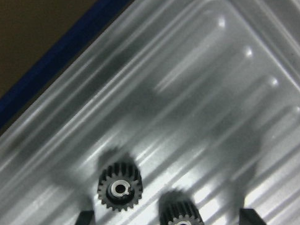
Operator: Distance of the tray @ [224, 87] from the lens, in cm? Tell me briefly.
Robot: The tray @ [224, 87] lies at roughly 14 cm from the camera.
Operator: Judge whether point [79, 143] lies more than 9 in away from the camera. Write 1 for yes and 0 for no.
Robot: 0
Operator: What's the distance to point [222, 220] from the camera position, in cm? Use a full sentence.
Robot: In this image, the depth of point [222, 220] is roughly 15 cm.
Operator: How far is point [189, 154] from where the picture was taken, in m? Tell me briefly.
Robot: The distance between the lens and point [189, 154] is 0.14 m.
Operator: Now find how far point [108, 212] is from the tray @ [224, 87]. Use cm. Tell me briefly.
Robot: Straight-line distance, the tray @ [224, 87] to point [108, 212]: 9 cm.
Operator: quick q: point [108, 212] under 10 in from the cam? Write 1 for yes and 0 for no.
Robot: 1
